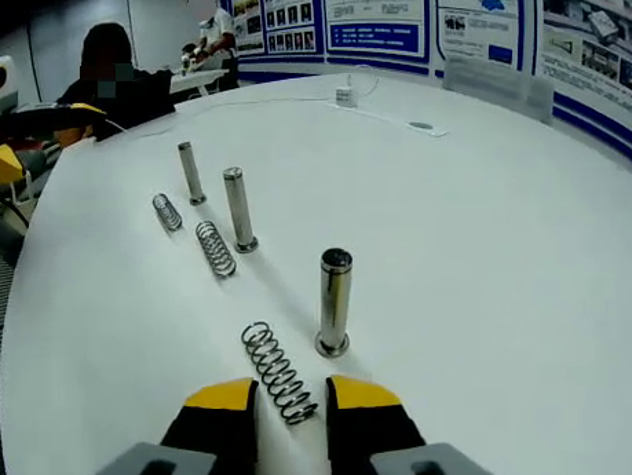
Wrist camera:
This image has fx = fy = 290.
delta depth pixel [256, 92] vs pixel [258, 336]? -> 59.5 cm.
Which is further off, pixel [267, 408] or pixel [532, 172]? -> Pixel [532, 172].
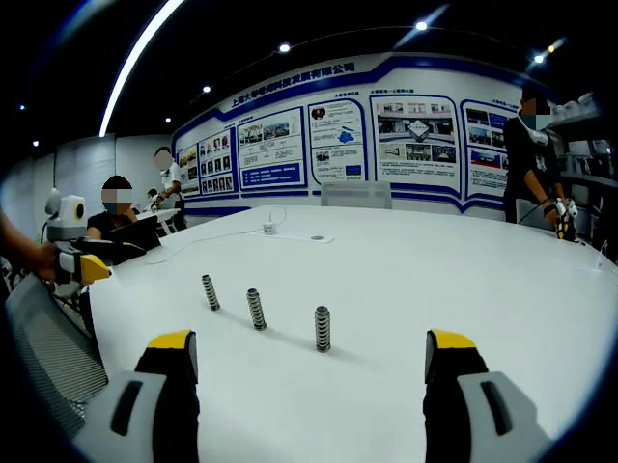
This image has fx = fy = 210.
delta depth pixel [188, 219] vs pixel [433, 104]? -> 256.6 cm.
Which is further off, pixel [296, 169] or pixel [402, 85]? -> Pixel [296, 169].
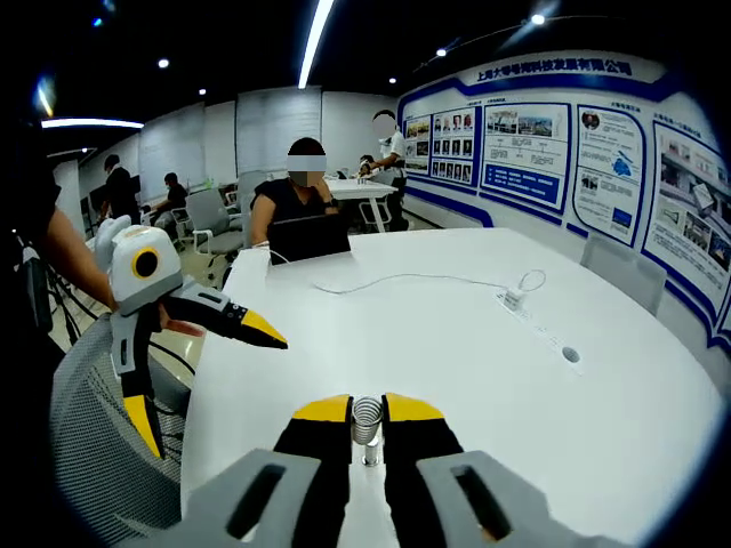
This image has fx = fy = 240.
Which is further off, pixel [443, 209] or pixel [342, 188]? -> Pixel [443, 209].
